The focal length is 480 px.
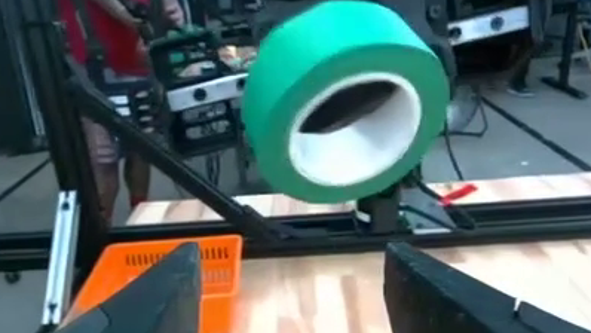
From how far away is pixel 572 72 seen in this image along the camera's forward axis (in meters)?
4.76

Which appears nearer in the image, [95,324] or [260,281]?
[95,324]

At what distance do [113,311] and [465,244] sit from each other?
570 mm

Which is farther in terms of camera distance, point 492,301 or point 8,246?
point 8,246

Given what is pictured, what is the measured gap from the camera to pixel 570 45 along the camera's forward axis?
15.188 feet

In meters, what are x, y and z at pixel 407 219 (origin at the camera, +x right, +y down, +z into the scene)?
(0.136, 0.065, 0.605)

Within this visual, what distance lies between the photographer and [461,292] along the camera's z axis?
0.08m

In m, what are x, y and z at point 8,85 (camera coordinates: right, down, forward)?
(-2.136, -0.604, 3.449)

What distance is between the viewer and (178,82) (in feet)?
0.74

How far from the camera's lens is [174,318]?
3.07 inches

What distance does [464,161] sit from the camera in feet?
10.35

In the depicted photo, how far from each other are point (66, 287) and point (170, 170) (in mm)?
178

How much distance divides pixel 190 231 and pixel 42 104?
23.2 centimetres

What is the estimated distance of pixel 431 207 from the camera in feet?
2.06

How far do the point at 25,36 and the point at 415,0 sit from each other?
46.8cm

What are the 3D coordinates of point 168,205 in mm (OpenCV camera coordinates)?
(-200, 62, 744)

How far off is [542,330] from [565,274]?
0.53 meters

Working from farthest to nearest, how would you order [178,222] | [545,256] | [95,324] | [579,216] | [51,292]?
[178,222] → [579,216] → [545,256] → [51,292] → [95,324]

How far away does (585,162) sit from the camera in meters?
2.95

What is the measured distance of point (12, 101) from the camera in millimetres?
3488

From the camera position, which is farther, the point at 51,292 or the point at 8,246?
the point at 8,246

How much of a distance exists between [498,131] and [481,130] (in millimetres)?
114

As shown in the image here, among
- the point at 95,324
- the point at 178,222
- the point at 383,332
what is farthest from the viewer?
the point at 178,222
